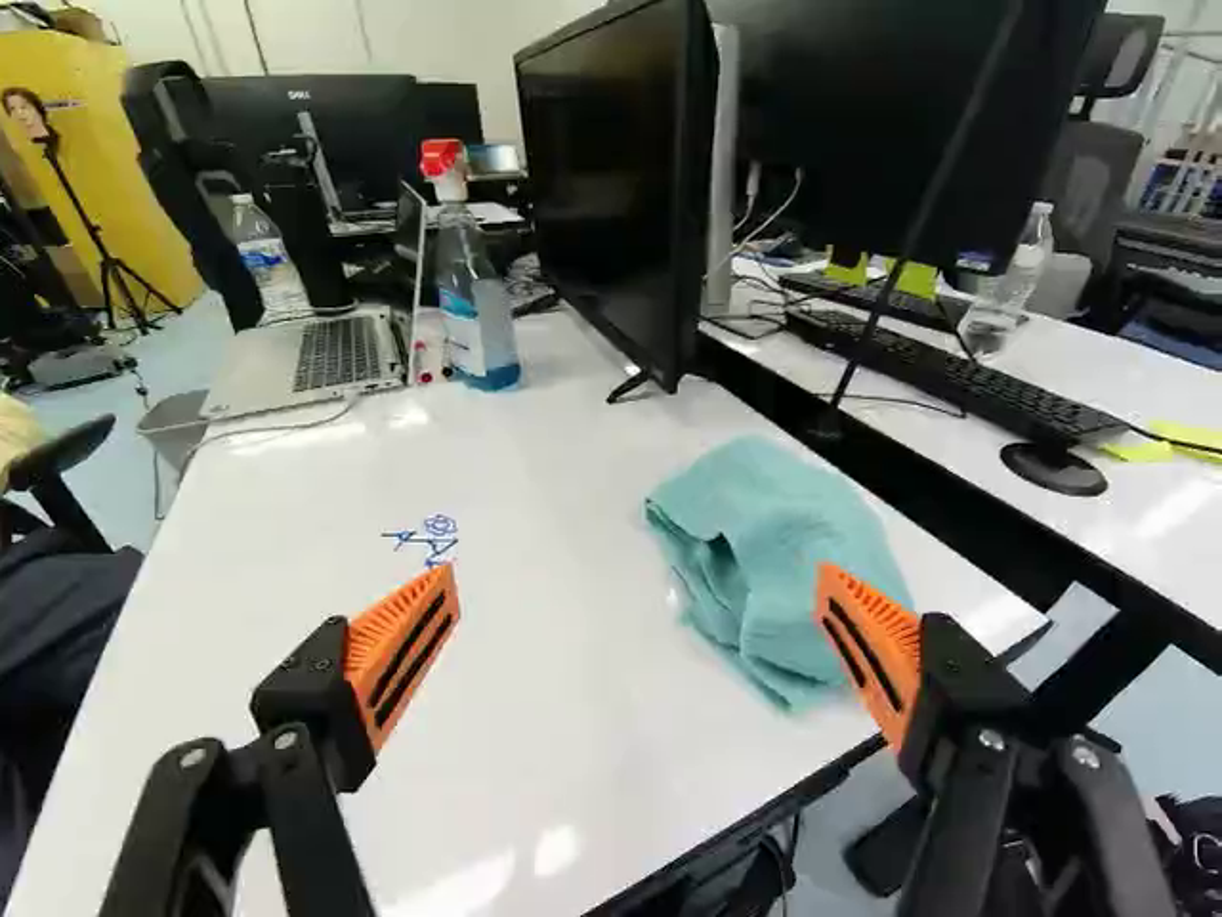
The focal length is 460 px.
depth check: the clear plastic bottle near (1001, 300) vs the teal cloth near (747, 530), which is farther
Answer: clear plastic bottle
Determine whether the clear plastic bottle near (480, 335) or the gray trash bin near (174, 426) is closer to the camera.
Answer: clear plastic bottle
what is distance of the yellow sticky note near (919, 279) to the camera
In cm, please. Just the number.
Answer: 62.4
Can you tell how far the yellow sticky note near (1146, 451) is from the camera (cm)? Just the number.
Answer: 46.9
